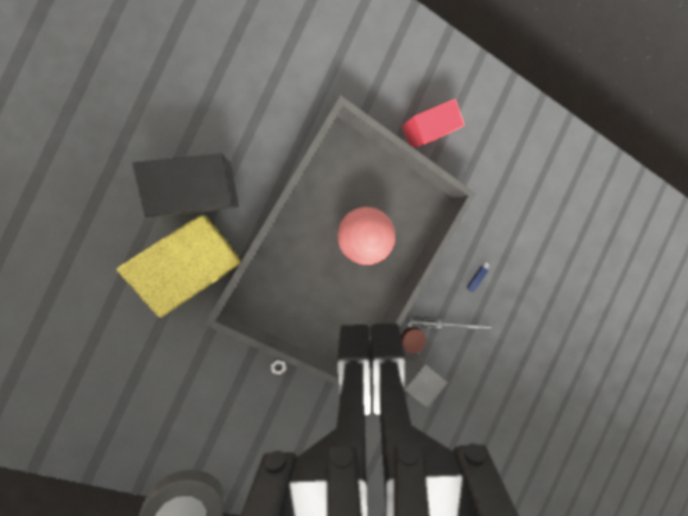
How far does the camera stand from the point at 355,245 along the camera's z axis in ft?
1.221

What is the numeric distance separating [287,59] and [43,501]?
69.6cm

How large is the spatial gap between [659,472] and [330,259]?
2.384 ft

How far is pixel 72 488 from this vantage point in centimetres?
56.4

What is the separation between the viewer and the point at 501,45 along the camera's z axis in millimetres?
666

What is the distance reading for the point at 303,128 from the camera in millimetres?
408

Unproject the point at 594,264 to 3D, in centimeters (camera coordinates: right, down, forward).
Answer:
(39.4, 1.1, 50.5)

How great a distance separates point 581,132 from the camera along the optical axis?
0.474m

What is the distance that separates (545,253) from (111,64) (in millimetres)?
585

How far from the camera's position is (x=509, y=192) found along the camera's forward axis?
0.465 meters

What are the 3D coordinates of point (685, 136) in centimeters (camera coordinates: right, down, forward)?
(71.4, -25.2, 65.2)

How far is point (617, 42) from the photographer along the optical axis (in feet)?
1.757

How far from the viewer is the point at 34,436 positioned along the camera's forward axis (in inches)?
15.76
